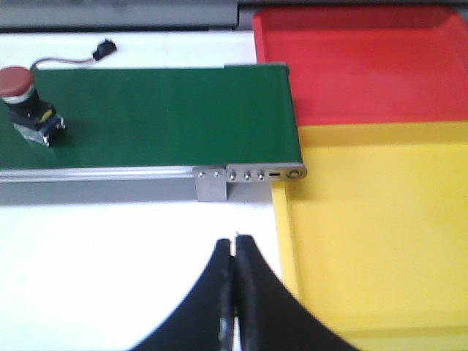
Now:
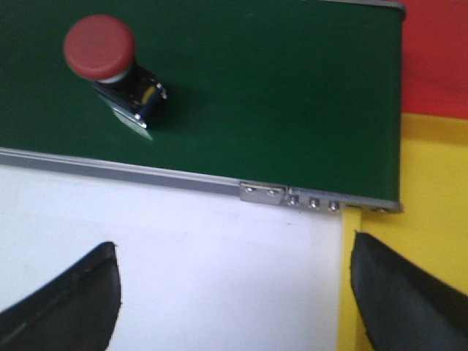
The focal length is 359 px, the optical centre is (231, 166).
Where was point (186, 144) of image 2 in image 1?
[151, 149]
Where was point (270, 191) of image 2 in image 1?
[215, 172]
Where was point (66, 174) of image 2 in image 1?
[55, 205]
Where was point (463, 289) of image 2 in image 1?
[375, 235]
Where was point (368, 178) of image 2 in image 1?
[279, 152]
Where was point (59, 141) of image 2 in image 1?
[55, 159]
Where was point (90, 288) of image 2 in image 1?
on the gripper
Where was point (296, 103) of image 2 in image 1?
[224, 116]
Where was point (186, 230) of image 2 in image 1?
[156, 231]
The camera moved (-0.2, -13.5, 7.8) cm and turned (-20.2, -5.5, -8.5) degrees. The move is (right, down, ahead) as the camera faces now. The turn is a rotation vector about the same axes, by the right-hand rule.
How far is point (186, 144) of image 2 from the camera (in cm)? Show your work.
In image 1: (151, 149)
Lens distortion: small
Without the rotation = (151, 149) rotated by (20.2, 5.5, 8.5) degrees = (195, 6)
Parallax in y = 6 - 144 = -138 px
Pixels from centre = 6 - 166 = -160 px
Depth = (focal length · move down - pixels from centre · move ahead) / parallax = (359 · (-13.5) - (-160) · 7.8) / (-138) = (-4846.5 - (-1248)) / (-138) = -3598.5 / (-138) = 26.1 cm
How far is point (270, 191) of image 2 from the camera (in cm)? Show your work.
In image 1: (215, 172)
Lens distortion: small
Without the rotation = (215, 172) rotated by (20.2, 5.5, 8.5) degrees = (259, 41)
Parallax in y = 41 - 191 = -150 px
Pixels from centre = 41 - 166 = -125 px
Depth = (focal length · move down - pixels from centre · move ahead) / parallax = (359 · (-13.5) - (-125) · 7.8) / (-150) = (-4846.5 - (-975)) / (-150) = -3871.5 / (-150) = 25.8 cm
